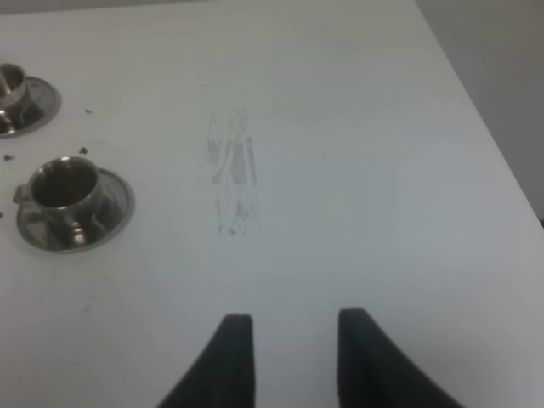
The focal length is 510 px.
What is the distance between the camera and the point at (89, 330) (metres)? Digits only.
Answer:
0.392
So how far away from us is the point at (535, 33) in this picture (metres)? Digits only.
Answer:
0.703
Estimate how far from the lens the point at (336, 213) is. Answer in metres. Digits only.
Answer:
0.469
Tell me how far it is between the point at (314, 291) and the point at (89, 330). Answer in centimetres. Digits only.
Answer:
17.6
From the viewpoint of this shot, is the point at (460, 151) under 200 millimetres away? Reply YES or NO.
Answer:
NO.
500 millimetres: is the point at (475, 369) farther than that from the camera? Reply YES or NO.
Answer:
NO.
